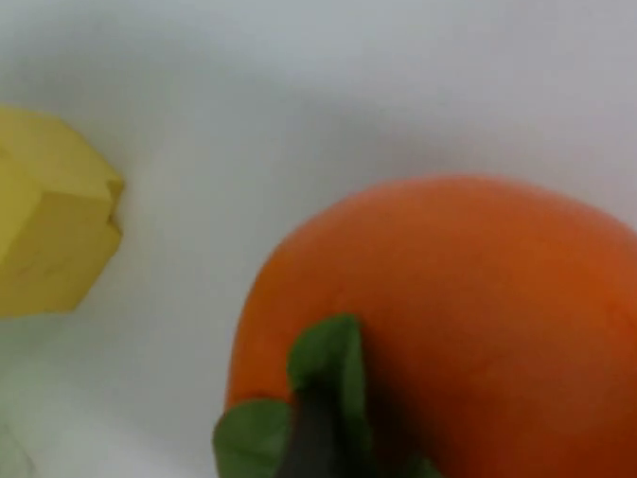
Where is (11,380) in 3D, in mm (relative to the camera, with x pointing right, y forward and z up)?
(-82, 222, -38)

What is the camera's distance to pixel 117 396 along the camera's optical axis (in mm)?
208

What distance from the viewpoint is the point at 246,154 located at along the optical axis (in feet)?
0.64

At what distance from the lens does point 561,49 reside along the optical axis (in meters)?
0.17

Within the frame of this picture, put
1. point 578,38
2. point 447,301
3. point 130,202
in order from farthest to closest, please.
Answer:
point 130,202
point 578,38
point 447,301

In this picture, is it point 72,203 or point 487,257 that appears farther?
point 72,203

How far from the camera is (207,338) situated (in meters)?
0.20

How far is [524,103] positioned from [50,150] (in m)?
0.10

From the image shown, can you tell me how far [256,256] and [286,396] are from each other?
76 mm

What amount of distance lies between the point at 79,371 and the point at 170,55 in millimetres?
83

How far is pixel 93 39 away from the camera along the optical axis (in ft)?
0.70

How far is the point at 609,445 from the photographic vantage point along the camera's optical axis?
0.314ft

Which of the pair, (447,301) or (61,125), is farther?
(61,125)

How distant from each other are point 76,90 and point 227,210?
55 mm

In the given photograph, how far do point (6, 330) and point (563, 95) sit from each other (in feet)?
0.49

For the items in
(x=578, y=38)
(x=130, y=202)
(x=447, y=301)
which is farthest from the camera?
(x=130, y=202)

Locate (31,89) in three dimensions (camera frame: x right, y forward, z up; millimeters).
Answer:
(-75, 221, 40)

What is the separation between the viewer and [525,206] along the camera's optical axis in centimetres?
11.6

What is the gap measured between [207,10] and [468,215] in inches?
4.24

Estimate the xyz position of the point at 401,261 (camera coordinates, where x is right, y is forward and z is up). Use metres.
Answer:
(0.011, 0.112, -0.003)

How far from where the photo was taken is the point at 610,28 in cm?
16.2

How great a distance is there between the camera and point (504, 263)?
107mm
